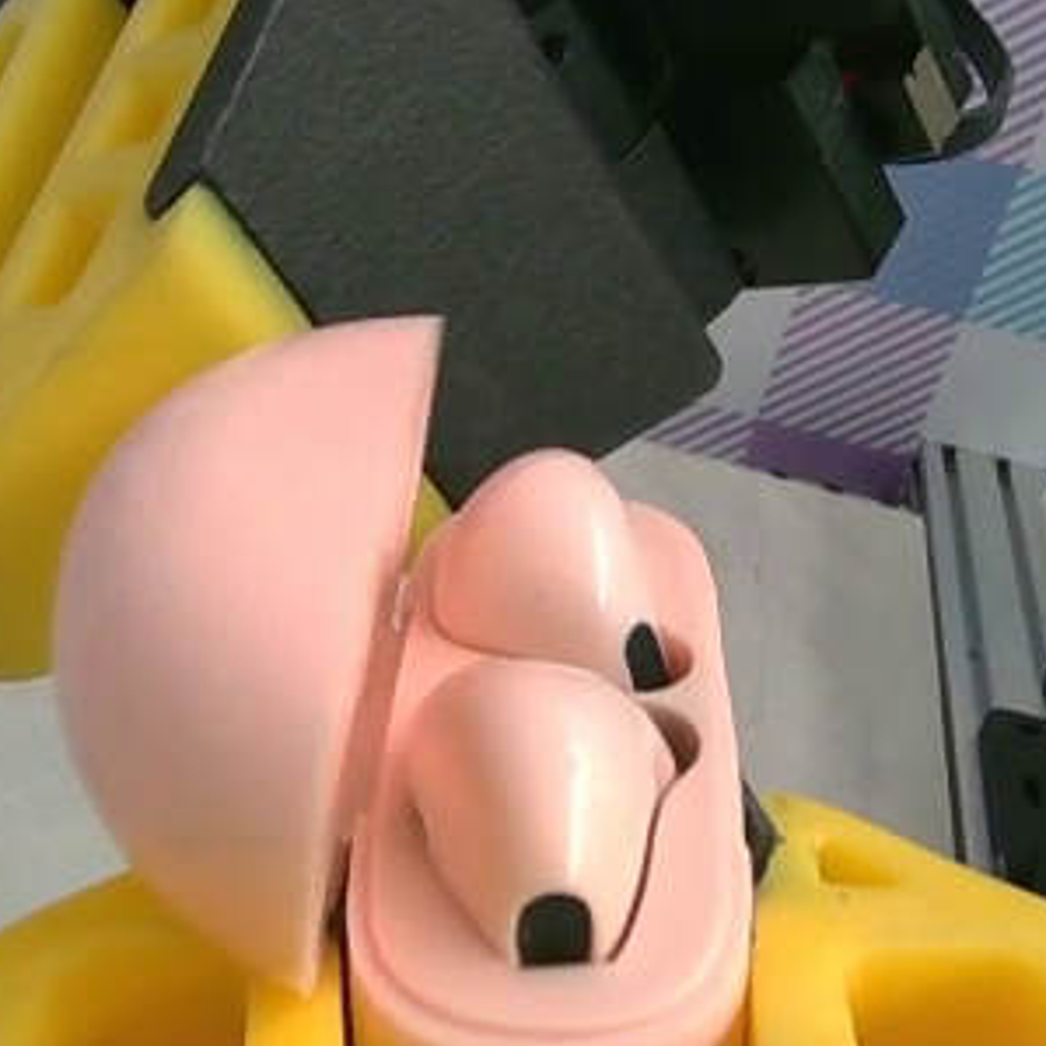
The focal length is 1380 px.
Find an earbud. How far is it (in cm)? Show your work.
Pixel: (543, 771)
Opposite edges: (485, 934), (569, 667)
Span in pixels = sqrt((569 - 485)^2 + (934 - 667)^2) = 280 px
Real span: about 1.3 cm
Depth = focal length * real span / span in pixels = 1380 * 1.3 / 280 = 6.4 cm
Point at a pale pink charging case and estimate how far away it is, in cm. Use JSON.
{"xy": [250, 655], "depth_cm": 6.0}
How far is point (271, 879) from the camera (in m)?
0.060
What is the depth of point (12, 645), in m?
0.102
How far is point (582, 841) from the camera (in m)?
0.060
